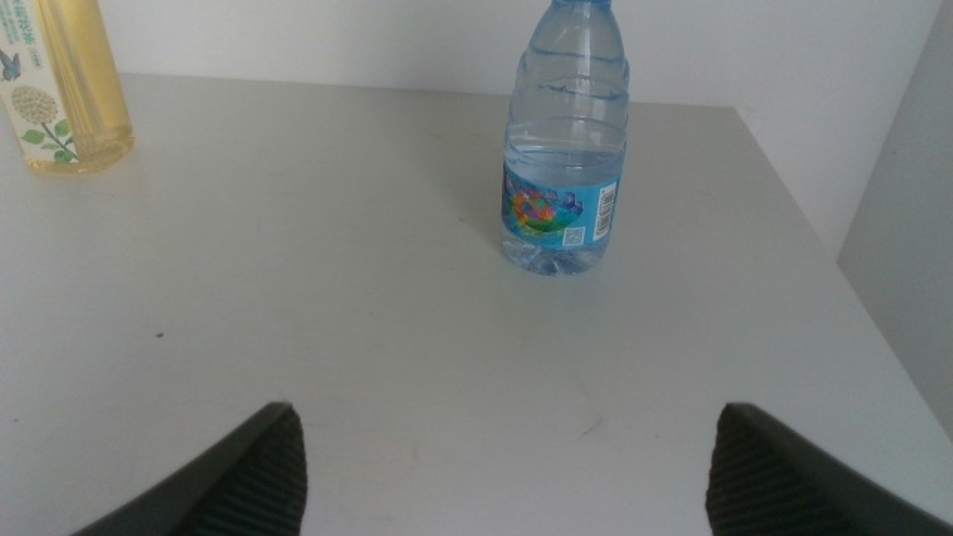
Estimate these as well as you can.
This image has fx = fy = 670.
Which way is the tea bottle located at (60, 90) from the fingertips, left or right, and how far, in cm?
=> Left by 27.1 centimetres
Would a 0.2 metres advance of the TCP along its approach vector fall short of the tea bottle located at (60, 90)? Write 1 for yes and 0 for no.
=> 1
